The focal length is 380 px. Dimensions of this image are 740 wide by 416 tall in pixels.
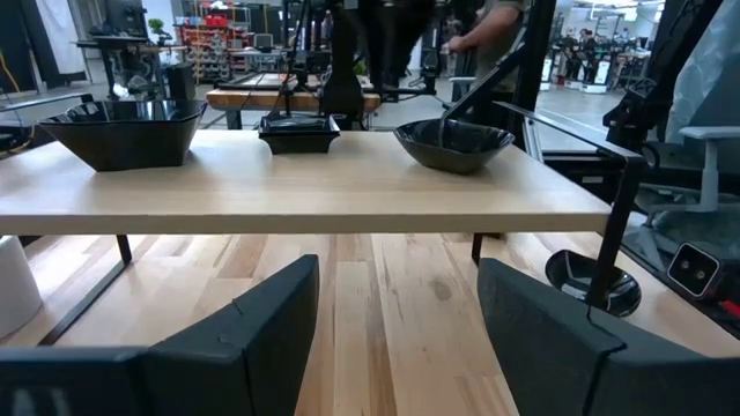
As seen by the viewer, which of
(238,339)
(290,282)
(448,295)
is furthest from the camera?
(448,295)

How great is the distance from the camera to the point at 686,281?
381 millimetres

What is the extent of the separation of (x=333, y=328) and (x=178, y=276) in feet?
0.621

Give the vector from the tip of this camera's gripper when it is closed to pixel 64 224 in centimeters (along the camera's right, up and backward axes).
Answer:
(-18.7, 1.2, -10.2)

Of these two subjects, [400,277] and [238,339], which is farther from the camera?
[400,277]

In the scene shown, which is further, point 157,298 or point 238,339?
point 157,298

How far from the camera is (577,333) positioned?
2.57 inches

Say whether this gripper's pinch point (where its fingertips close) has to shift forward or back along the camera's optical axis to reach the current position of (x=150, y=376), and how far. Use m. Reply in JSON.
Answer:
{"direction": "back", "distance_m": 0.075}

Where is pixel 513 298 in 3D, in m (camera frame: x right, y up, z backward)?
(0.032, -0.020, -0.086)

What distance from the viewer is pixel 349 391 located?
28.3 centimetres

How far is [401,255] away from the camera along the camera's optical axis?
17.74 inches

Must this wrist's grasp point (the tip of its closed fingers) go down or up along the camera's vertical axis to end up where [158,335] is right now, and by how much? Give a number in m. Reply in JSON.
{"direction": "down", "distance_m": 0.088}

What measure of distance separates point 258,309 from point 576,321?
59mm

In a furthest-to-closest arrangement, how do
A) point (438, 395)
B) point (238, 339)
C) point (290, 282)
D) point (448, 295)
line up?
point (448, 295), point (438, 395), point (290, 282), point (238, 339)

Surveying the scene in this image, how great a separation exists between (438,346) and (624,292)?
192 mm

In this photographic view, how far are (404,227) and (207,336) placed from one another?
166mm

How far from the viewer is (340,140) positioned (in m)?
0.356

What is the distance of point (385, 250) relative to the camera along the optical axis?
46.1 cm

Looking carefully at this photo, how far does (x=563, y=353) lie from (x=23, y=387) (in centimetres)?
7.7

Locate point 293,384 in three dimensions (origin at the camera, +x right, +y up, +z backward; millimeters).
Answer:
(-18, -38, -82)

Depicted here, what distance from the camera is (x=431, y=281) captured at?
1.340 ft

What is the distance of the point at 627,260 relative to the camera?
17.30 inches

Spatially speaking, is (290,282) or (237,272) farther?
(237,272)

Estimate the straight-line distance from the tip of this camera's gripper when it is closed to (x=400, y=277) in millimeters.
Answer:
306

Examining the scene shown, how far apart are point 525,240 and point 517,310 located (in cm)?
43.2

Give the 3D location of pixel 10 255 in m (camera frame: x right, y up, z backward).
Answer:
(-0.319, -0.039, -0.326)

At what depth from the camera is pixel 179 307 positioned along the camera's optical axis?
35.9cm
